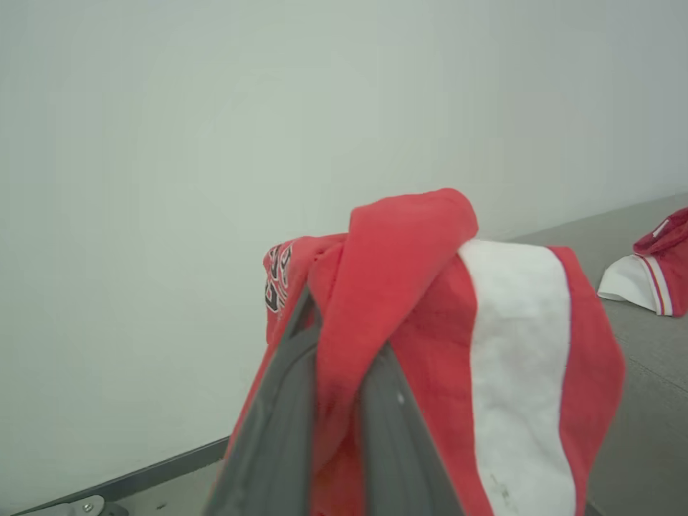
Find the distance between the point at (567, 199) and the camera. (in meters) Looks like 0.830 meters.
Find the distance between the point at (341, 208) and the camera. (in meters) Looks like 0.593 meters.
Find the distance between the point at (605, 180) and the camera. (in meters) Looks like 0.863 meters.
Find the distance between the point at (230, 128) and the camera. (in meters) Looks like 0.480 meters.
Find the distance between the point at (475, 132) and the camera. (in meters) Looks like 0.655 meters.
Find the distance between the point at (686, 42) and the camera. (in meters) Looks like 0.812 meters.
